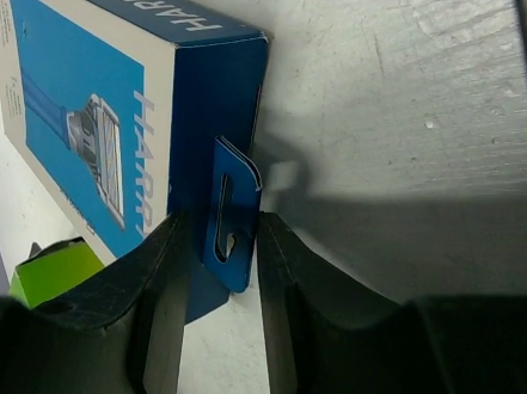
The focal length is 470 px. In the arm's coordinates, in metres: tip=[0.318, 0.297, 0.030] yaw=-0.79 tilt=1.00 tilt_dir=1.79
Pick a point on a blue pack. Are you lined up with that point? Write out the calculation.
Blue pack: pixel (129, 85)
Spot straight below the gripper: (221, 212)
Gap right in the image ≈ -0.026 m
Gap up in the image ≈ 0.039 m
Image right, in the arm's axes = (cos(yaw), sin(yaw)) = (cos(-0.79), sin(-0.79)) = (0.704, -0.710)
Image up, in the arm's axes = (-sin(yaw), cos(yaw)) = (0.710, 0.704)
Move = gap right × image right + gap up × image up = -0.026 × (0.704, -0.710) + 0.039 × (0.710, 0.704) = (0.009, 0.046) m
New position = tip + move = (0.318, 0.297) + (0.009, 0.046) = (0.327, 0.343) m
Length of the move = √(0.009² + 0.046²) = 0.047 m
Lined up (within 0.02 m)? 0.047 ≥ 0.02, so no
